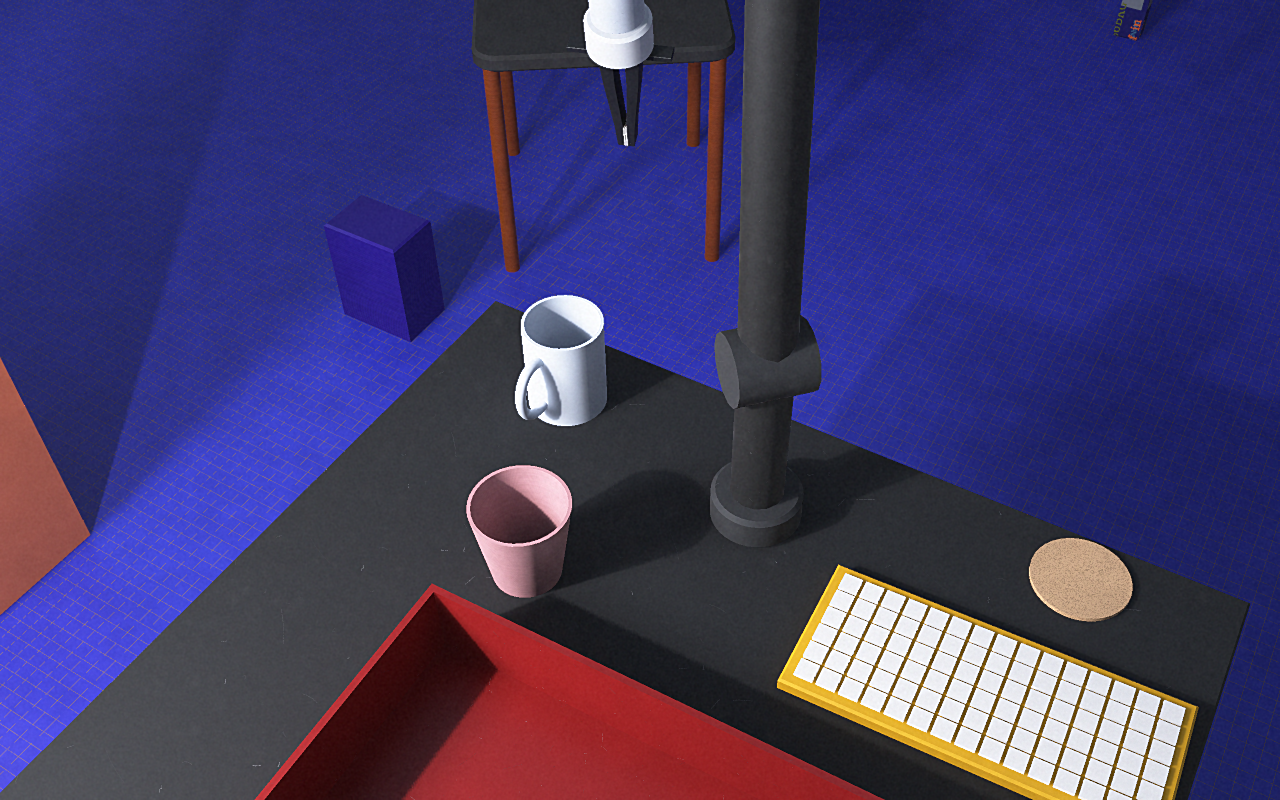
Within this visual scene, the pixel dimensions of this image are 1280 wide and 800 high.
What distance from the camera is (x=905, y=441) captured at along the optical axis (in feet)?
6.97

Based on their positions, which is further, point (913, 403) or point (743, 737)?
point (913, 403)

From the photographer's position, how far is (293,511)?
3.856 feet

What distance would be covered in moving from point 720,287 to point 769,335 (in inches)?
56.38

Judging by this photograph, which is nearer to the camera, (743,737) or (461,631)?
(743,737)

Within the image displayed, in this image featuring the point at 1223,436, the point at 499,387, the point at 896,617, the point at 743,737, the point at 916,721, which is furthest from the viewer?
the point at 1223,436

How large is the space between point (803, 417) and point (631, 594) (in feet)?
3.63

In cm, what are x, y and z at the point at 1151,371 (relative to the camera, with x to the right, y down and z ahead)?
(88.5, -4.9, 223.2)

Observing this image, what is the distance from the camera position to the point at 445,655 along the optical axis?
1.06 meters

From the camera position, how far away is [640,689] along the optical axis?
95.4 centimetres

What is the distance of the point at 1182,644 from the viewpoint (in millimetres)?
1063

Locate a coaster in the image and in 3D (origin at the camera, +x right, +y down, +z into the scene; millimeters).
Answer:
(1080, 579), at (377, 154, 1105)

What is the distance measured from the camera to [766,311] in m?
0.97

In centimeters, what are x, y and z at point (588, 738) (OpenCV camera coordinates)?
(-4.0, 26.4, 100.7)

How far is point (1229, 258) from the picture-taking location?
8.011 ft

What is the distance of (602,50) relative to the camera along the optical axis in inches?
48.03

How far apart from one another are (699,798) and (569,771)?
101 mm

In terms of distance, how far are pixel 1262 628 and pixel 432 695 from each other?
4.428 ft

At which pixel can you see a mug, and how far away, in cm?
[567,372], 119.4 cm
